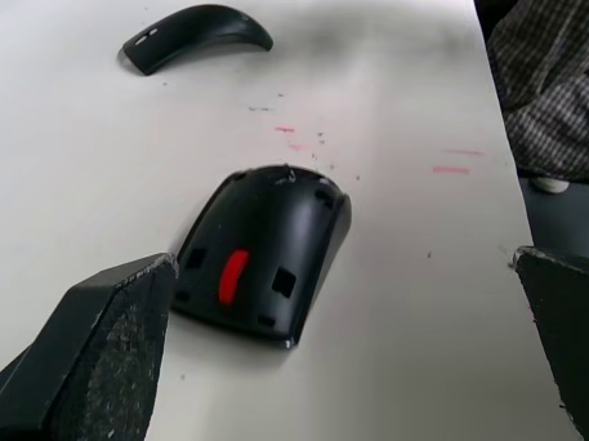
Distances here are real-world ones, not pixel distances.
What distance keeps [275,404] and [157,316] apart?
9.4cm

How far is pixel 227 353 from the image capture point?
0.619 ft

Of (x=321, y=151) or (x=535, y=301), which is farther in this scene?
(x=321, y=151)

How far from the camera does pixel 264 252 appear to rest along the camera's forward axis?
0.654 feet

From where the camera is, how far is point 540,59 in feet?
2.352

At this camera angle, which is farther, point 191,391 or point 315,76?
point 315,76

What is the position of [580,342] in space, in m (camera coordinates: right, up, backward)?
(0.045, -0.019, -0.080)

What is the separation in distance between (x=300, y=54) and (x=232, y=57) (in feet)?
0.172

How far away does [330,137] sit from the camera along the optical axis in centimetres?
30.6

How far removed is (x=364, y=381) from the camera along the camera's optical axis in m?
0.181

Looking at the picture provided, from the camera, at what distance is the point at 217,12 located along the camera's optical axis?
390 mm

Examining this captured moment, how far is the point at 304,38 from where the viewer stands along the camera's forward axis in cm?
41.5

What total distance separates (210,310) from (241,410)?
38mm

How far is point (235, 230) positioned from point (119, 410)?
137mm

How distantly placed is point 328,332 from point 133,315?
0.127m

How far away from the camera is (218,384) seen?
7.02 inches

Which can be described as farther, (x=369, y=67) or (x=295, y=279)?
(x=369, y=67)

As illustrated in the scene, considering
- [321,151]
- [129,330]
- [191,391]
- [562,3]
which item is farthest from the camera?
[562,3]

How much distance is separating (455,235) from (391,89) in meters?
0.147

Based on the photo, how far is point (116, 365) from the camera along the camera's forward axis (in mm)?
72

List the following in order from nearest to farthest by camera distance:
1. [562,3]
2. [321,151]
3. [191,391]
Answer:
[191,391]
[321,151]
[562,3]

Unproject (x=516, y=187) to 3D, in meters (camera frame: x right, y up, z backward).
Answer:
(0.121, 0.018, -0.276)

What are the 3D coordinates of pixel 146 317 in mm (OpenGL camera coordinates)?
(-25, -16, -85)
